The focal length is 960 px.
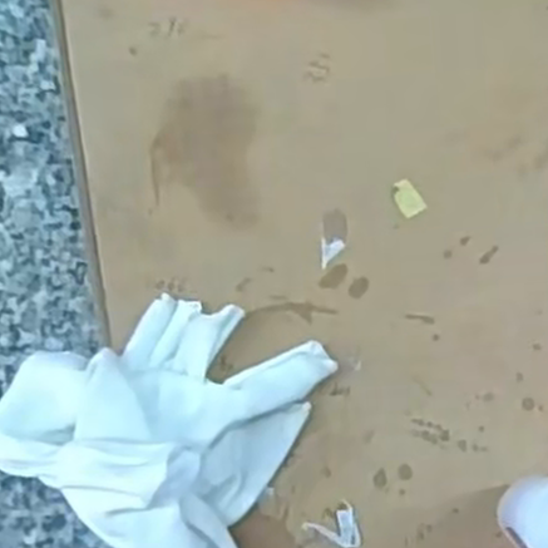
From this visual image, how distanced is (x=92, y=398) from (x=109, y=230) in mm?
67

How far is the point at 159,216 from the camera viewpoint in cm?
32.6

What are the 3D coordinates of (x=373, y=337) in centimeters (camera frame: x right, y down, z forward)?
(3.2, 2.0, 30.3)

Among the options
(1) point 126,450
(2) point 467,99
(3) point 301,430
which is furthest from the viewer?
(2) point 467,99

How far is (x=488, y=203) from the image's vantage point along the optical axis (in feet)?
1.015

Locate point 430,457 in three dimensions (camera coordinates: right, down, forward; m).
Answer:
(0.048, 0.057, 0.290)

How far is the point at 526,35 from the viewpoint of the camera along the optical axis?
12.76 inches

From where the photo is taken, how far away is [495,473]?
284mm

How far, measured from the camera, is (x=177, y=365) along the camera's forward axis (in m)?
0.292

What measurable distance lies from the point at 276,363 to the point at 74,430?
62 millimetres

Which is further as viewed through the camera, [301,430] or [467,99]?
[467,99]

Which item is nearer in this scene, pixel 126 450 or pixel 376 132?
pixel 126 450

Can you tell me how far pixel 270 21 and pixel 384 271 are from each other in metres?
0.096

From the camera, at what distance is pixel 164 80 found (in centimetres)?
34.0

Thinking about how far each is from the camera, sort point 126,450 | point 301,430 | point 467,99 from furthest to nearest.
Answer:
point 467,99 > point 301,430 > point 126,450

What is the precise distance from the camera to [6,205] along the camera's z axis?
352mm

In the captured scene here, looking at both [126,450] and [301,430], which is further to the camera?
[301,430]

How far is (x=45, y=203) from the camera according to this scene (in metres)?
0.349

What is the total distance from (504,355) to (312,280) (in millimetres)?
66

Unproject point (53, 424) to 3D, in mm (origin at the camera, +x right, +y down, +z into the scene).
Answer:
(-64, 44, 287)

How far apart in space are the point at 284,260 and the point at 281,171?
0.031m

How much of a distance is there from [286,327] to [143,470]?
0.075 meters

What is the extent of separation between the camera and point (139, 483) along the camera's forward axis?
253mm
